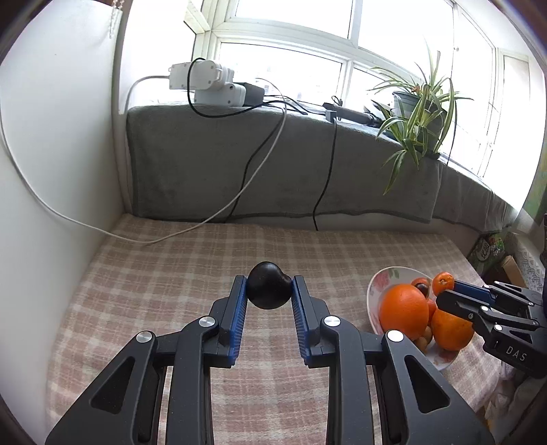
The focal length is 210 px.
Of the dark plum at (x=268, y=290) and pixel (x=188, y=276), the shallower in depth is the dark plum at (x=268, y=290).
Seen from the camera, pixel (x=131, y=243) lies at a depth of 28 cm.
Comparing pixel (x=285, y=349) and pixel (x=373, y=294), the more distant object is pixel (x=373, y=294).
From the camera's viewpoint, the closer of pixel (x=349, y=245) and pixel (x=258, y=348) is pixel (x=258, y=348).
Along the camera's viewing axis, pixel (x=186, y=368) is 5 cm out.
